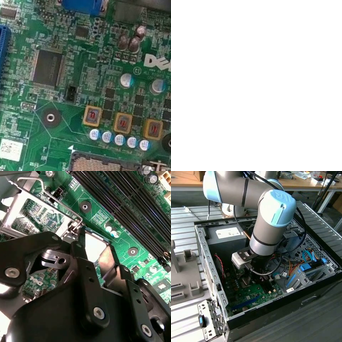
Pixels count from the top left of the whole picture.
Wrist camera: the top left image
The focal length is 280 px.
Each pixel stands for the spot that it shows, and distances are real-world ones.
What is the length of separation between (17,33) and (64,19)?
0.030 metres

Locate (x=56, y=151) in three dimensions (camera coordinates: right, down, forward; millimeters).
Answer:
(-17, 39, 163)

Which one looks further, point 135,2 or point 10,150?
point 10,150

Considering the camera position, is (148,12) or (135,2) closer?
(135,2)

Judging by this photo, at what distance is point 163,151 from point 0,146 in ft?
0.323

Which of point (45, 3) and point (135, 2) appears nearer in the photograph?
point (135, 2)

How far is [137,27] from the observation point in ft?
0.524

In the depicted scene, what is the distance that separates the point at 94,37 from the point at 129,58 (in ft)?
0.082

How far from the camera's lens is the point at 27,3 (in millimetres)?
173

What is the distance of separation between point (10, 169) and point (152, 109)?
9.3cm

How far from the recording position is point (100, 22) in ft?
0.565

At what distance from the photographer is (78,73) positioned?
0.169 m

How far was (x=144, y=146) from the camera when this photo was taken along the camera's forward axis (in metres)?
0.156

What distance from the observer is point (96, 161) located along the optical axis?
0.161m

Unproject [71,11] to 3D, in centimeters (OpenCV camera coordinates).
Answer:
(-0.8, -4.5, 17.2)

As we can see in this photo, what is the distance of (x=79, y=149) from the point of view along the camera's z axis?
0.537 ft

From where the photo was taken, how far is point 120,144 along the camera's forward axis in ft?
0.513

